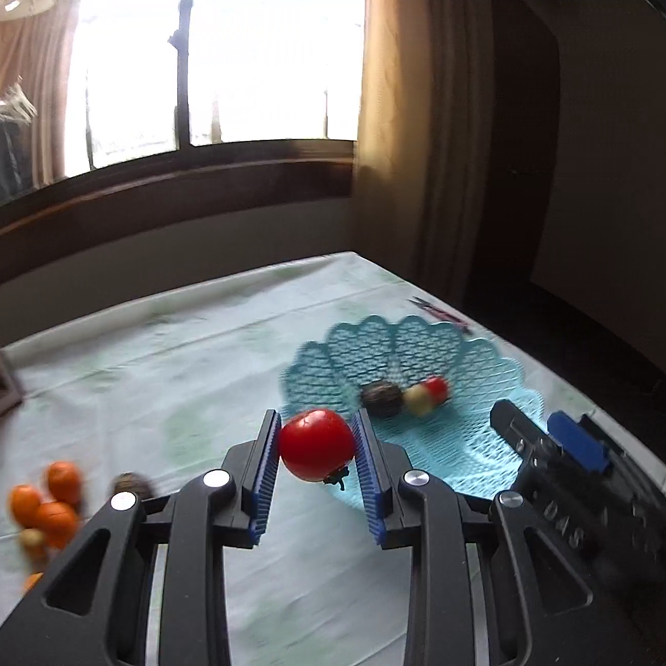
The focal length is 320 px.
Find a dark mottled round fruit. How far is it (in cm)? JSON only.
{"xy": [380, 396], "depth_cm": 26.6}
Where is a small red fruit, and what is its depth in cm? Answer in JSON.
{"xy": [318, 440], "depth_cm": 10.5}
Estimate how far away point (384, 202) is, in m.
0.827
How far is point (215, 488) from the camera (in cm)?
7.1
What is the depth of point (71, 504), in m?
0.171
